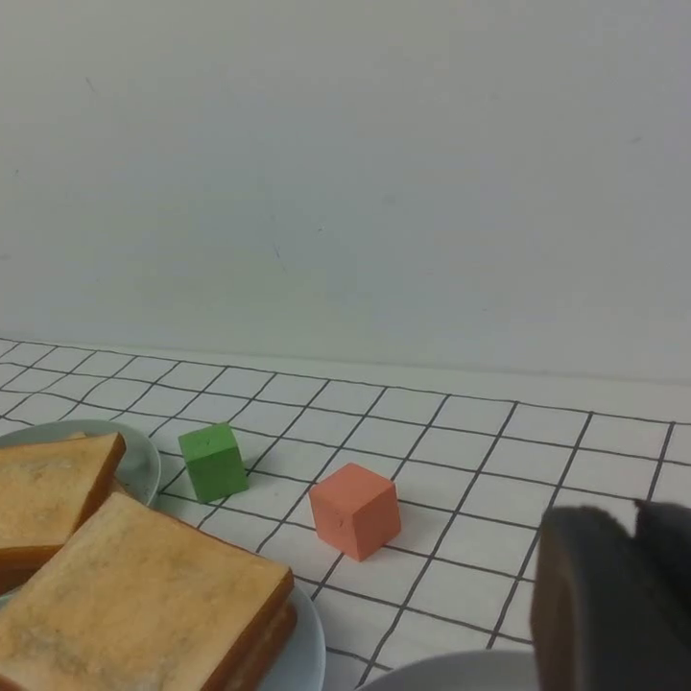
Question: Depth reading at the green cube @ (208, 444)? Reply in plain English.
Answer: The camera is 21.8 inches from the green cube @ (208, 444).

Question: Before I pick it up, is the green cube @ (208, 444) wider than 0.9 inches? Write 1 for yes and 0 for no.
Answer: 1

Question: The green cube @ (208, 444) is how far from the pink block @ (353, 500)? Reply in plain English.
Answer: The distance is about 4.5 inches.

